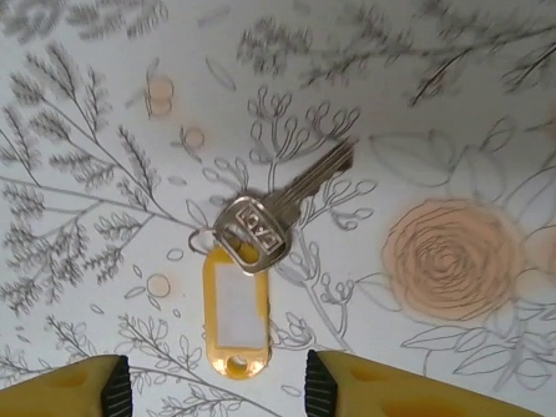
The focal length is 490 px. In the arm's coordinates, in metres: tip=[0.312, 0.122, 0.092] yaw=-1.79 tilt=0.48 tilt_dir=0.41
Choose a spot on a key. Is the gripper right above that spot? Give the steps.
Key: at (253, 226)
Spot straight below the gripper: (279, 282)
Offset right in the image ≈ -0.008 m
Offset up in the image ≈ 0.019 m
Image right, in the arm's axes = (cos(yaw), sin(yaw)) = (cos(-1.79), sin(-1.79)) = (-0.217, -0.976)
Image up, in the arm's axes = (-sin(yaw), cos(yaw)) = (0.976, -0.217)
Move = offset right × image right + offset up × image up = -0.008 × (-0.217, -0.976) + 0.019 × (0.976, -0.217) = (0.020, 0.004) m
New position = tip + move = (0.312, 0.122) + (0.020, 0.004) = (0.332, 0.126) m
Distance to move = √(0.020² + 0.004²) = 0.02040 m
Lined up (within 0.02 m)? 0.02040 ≥ 0.02, so no
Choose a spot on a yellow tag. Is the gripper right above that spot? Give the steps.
Yellow tag: at (234, 295)
Spot straight below the gripper: (279, 282)
Offset right in the image ≈ -0.015 m
Offset up in the image ≈ -0.005 m
Image right, in the arm's axes = (cos(yaw), sin(yaw)) = (cos(-1.79), sin(-1.79)) = (-0.217, -0.976)
Image up, in the arm's axes = (-sin(yaw), cos(yaw)) = (0.976, -0.217)
Move = offset right × image right + offset up × image up = -0.015 × (-0.217, -0.976) + (-0.005) × (0.976, -0.217) = (-0.002, 0.016) m
New position = tip + move = (0.312, 0.122) + (-0.002, 0.016) = (0.310, 0.138) m
Distance to move = √((-0.002)² + 0.016²) = 0.016 m
Lined up (within 0.02 m)? 0.016 < 0.02, so yes
